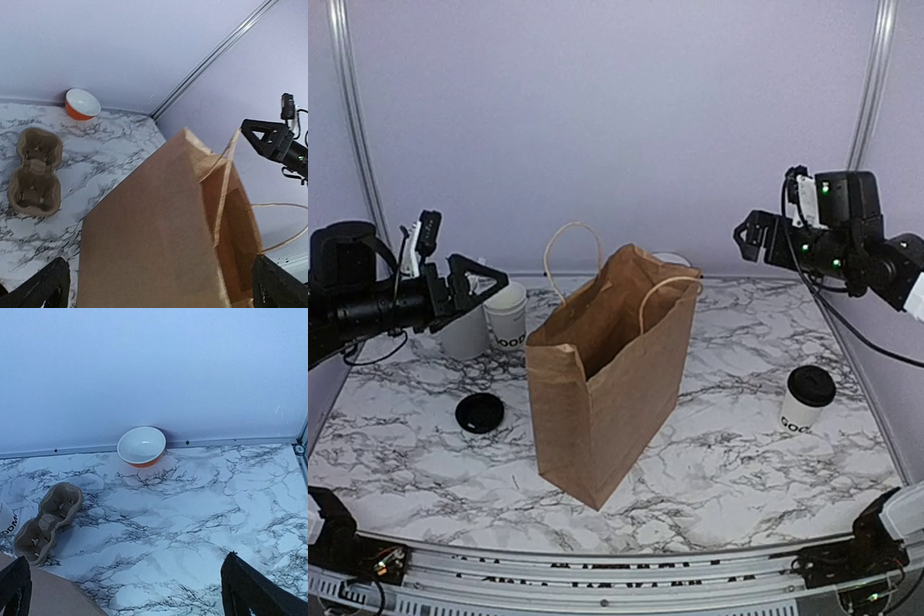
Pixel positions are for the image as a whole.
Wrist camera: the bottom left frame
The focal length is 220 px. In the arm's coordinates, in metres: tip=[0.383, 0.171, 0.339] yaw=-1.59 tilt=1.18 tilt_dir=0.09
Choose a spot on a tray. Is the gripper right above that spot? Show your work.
Tray: pixel (50, 519)
Going straight down, the gripper lands at: (173, 605)
Gap right in the picture ~ -0.247 m
Gap up in the picture ~ 0.186 m
Picture right, in the arm's axes = (cos(yaw), sin(yaw)) = (cos(-1.59), sin(-1.59)) = (-0.019, -1.000)
Picture up, in the arm's axes = (-sin(yaw), cos(yaw)) = (1.000, -0.019)
Move = gap right * picture right + gap up * picture up = -0.247 * (-0.019, -1.000) + 0.186 * (1.000, -0.019) = (0.191, 0.243) m
Goal = tip + move = (0.383, 0.171) + (0.191, 0.243) = (0.574, 0.414) m
Distance to move = sqrt(0.191**2 + 0.243**2) = 0.309 m
Lined up (within 0.02 m)? 0.309 >= 0.02, so no
